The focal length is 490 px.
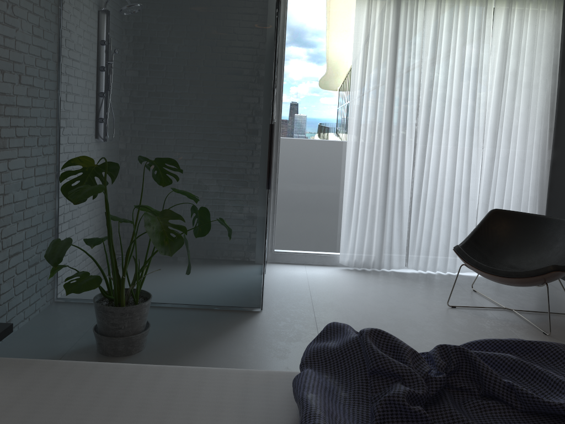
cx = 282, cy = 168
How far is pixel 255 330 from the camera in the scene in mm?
2995

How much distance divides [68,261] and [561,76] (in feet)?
14.0

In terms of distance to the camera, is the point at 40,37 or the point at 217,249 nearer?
the point at 40,37

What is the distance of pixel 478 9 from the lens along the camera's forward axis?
427 cm

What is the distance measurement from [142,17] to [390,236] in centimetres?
277

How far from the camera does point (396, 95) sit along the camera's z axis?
436cm

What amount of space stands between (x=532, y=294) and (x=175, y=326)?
9.46 feet

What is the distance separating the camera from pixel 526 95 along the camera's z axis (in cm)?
434

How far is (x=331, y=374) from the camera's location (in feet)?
4.61

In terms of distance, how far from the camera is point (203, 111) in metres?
3.20

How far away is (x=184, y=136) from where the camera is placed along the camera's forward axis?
10.5ft

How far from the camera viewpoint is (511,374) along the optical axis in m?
1.37

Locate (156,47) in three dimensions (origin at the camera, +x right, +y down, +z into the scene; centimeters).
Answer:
(-82, -79, 316)

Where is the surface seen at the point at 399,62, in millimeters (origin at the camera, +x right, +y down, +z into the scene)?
(1037, -940, 4331)

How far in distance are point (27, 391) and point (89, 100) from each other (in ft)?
7.01

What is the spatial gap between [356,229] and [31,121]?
2.78 meters

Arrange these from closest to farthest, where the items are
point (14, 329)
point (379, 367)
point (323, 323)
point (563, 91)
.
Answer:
point (379, 367), point (14, 329), point (323, 323), point (563, 91)

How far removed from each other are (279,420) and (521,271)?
2.43 metres

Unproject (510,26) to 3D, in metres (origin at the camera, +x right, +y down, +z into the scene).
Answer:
(1.98, -1.23, 4.23)

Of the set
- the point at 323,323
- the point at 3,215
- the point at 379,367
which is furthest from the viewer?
the point at 323,323

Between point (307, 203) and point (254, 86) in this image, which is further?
point (307, 203)

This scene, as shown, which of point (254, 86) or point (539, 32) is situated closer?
point (254, 86)

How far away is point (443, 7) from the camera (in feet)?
14.0
